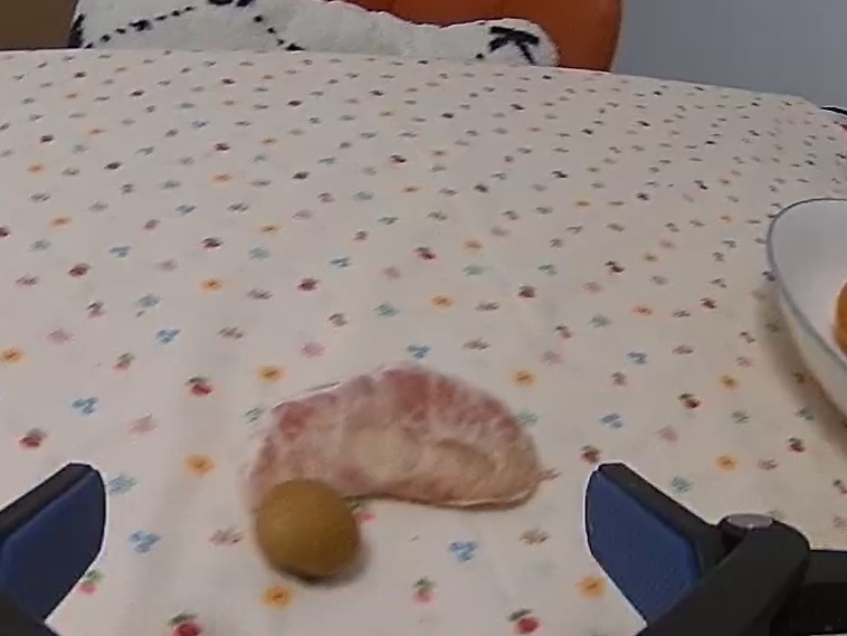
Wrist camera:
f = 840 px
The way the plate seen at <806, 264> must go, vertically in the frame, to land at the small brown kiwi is down.
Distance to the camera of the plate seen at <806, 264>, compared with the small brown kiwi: farther.
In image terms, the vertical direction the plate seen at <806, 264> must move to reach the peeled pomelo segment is down.
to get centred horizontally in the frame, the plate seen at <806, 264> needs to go left.
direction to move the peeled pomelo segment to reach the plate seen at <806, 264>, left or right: right
